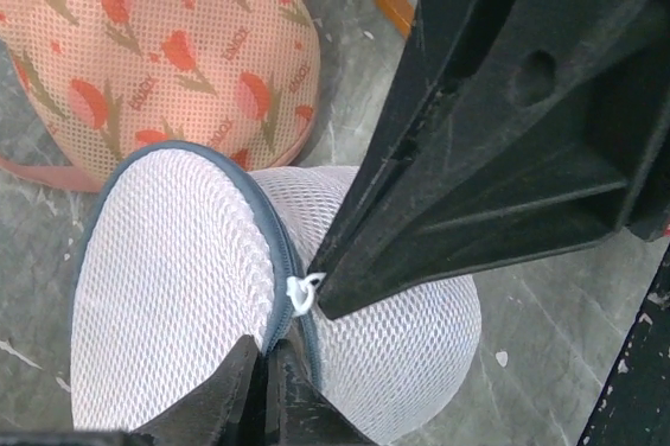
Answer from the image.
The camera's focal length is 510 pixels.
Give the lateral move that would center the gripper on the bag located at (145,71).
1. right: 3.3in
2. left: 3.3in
2
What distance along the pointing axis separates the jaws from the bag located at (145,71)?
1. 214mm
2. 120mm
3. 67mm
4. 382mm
1
